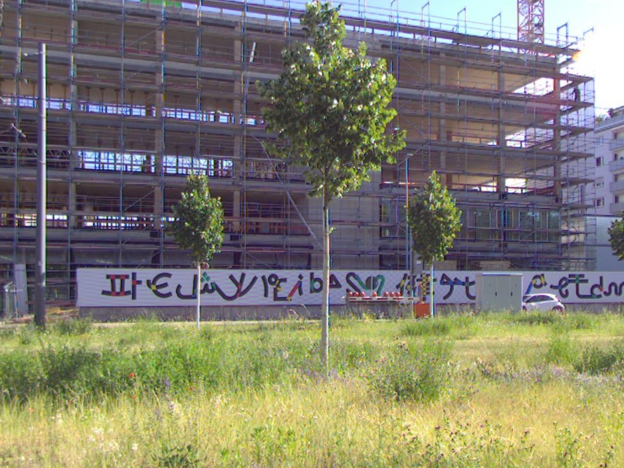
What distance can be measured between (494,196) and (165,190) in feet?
81.6

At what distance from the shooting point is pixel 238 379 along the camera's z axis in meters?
8.40

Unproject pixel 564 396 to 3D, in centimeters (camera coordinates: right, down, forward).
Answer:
(276, 171, 710)

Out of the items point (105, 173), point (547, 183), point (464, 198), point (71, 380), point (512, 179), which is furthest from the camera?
point (512, 179)

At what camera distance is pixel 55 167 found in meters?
41.9

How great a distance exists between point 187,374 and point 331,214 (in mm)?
40120

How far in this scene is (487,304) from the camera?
30230mm

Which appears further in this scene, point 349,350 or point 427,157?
point 427,157

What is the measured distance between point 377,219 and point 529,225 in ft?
43.1

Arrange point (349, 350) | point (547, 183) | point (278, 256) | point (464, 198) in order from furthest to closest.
1. point (547, 183)
2. point (464, 198)
3. point (278, 256)
4. point (349, 350)

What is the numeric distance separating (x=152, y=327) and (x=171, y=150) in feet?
106

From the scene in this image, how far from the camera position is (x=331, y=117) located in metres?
9.33

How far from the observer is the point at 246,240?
45.7m

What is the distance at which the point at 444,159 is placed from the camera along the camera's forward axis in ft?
186

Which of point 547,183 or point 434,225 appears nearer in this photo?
point 434,225

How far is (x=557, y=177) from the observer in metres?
53.9

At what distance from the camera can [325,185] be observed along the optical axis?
10.5 metres

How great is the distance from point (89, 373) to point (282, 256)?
38.5m

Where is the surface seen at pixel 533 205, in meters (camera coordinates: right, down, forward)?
(18.01, -2.18, 53.39)

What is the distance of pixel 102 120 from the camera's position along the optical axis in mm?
43280

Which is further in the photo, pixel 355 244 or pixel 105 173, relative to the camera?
pixel 355 244

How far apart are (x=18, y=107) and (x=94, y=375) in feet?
122

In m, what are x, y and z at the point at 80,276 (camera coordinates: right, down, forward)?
(-12.67, 2.26, 35.56)
